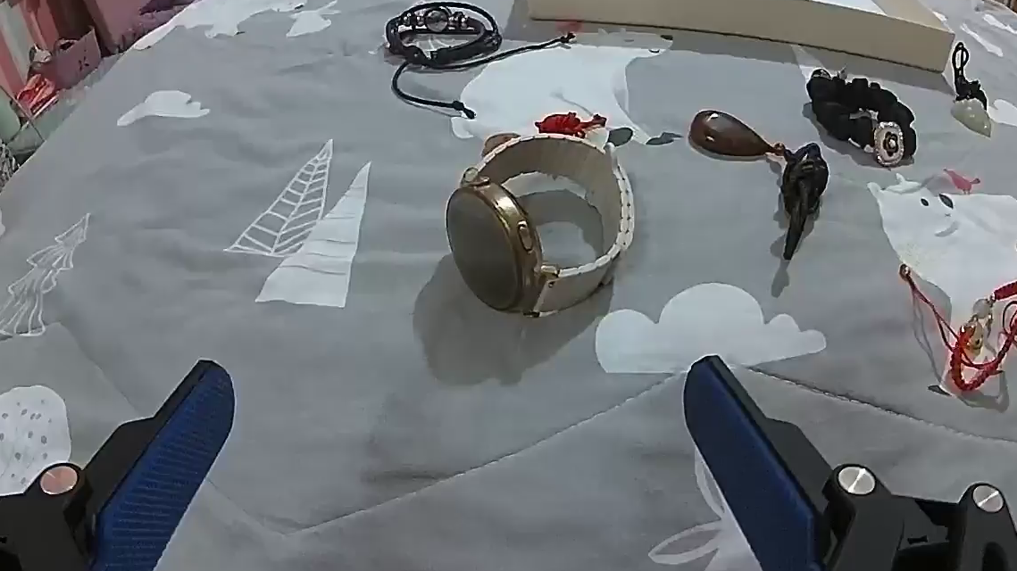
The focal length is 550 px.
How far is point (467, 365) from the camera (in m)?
0.169
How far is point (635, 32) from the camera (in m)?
0.331
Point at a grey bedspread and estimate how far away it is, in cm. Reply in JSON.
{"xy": [457, 533], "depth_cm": 12.8}
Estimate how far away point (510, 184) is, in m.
0.229
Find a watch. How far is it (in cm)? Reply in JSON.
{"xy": [492, 235], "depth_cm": 16.7}
